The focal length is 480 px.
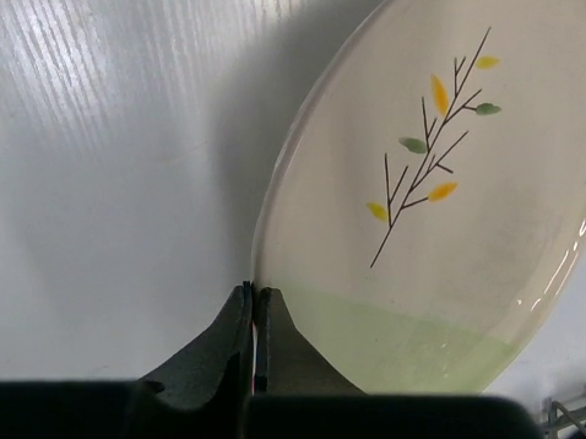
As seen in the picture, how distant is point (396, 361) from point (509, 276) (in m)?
0.08

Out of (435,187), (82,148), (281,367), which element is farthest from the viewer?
(435,187)

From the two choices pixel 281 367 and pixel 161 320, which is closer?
pixel 281 367

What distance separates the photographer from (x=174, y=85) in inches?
7.80

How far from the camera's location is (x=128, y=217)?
21.5 cm

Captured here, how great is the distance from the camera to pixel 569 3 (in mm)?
209

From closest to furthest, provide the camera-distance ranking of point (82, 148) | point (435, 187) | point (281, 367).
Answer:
point (281, 367) < point (82, 148) < point (435, 187)

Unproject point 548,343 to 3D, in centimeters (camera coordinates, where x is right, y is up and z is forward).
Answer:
(16.0, -7.8, 30.0)

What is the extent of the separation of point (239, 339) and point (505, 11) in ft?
0.58

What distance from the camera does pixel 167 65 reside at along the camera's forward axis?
195 mm

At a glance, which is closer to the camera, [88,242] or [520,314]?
[88,242]

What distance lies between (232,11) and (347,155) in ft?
0.24

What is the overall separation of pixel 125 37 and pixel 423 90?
0.12 metres

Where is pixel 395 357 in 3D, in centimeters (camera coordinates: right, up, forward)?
(5.2, -7.0, 24.3)

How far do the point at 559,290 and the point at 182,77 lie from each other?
0.24 m

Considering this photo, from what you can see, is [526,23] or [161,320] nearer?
[526,23]

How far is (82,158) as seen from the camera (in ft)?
0.66

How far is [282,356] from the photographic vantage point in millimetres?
90

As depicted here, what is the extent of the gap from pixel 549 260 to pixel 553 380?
97 mm

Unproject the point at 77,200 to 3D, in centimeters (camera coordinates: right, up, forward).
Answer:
(-9.4, 0.8, 20.7)

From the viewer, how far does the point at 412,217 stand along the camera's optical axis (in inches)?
8.66

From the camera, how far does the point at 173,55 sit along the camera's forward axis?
7.64 inches

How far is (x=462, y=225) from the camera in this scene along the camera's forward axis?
0.786 feet
